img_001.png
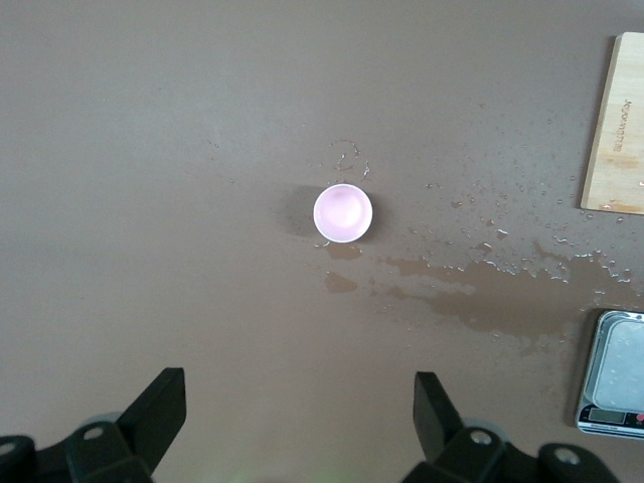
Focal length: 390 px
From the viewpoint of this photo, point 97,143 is 23.2 inches away.
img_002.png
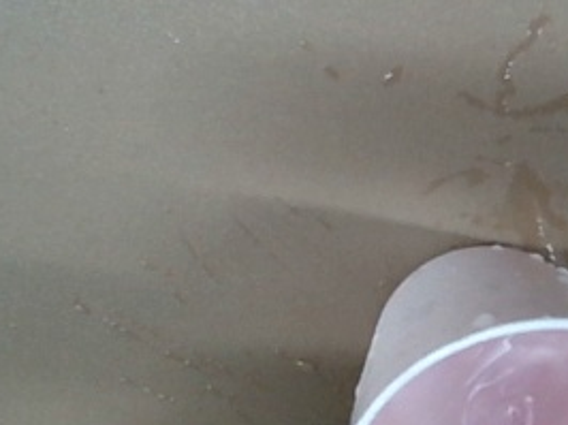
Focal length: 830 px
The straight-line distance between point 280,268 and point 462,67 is 2.7 inches.
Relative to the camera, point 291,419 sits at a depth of 9.0 inches.
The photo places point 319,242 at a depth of 8.5 inches.
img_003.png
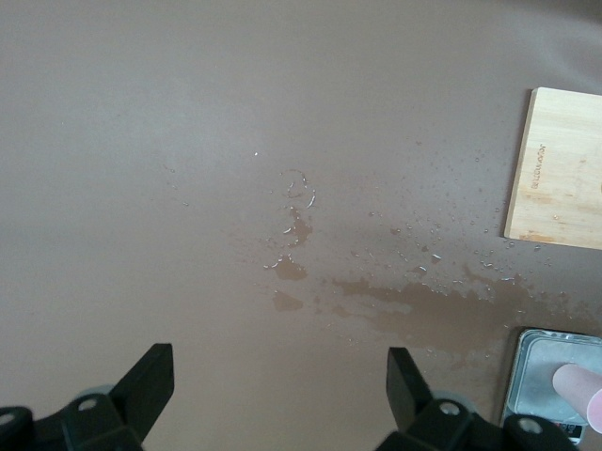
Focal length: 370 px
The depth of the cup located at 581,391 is 21.0 inches.
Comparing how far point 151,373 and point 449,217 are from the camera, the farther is point 449,217.
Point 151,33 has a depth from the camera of 21.5 inches.
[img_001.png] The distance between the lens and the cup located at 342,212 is 21.9 inches.
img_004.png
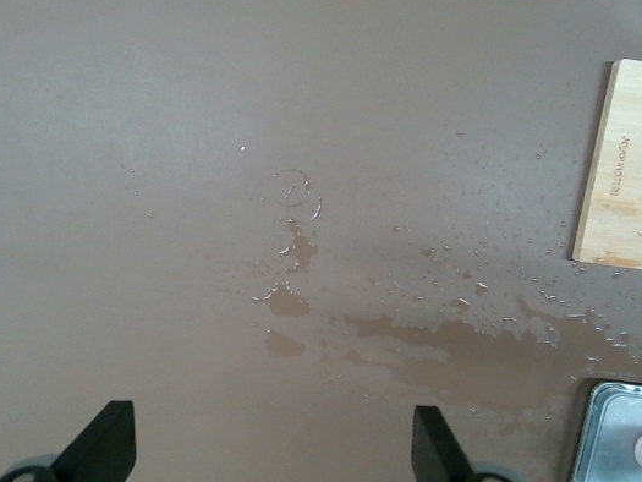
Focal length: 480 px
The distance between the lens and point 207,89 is 21.6 inches.
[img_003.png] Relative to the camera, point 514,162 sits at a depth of 23.1 inches.
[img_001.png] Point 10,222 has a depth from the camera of 24.2 inches.
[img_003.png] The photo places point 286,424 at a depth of 25.0 inches.
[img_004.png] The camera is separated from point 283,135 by 22.1 inches.
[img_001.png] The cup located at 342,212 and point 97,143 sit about 15.3 inches from each other.
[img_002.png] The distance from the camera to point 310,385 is 8.9 inches.
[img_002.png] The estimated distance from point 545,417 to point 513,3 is 4.3 inches.
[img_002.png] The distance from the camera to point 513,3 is 7.7 inches.
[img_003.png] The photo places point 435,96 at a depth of 22.5 inches.
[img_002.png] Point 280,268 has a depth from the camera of 8.6 inches.
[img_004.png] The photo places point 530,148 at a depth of 22.8 inches.
